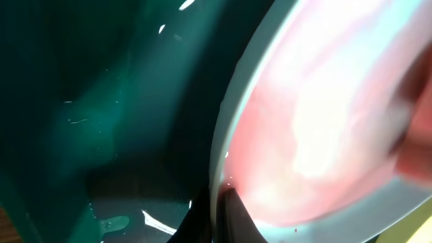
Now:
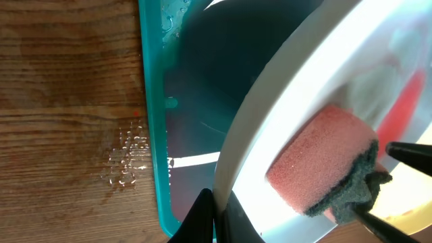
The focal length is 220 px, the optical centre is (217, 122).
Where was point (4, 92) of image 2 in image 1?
out of view
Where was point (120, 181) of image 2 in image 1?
out of view
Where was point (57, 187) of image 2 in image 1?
out of view
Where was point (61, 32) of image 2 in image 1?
out of view
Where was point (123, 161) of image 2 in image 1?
out of view
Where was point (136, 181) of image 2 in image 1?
out of view
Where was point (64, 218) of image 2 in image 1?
out of view
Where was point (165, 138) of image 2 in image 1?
out of view
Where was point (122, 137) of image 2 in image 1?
out of view
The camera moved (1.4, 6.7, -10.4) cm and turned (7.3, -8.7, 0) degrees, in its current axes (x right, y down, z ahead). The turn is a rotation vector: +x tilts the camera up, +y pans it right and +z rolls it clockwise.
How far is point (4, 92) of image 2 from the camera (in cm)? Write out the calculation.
In image 1: out of view, so can't triangulate
Depth ≈ 15.8 cm
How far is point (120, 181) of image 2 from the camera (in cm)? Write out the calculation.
In image 1: out of view, so can't triangulate
Depth ≈ 21.2 cm
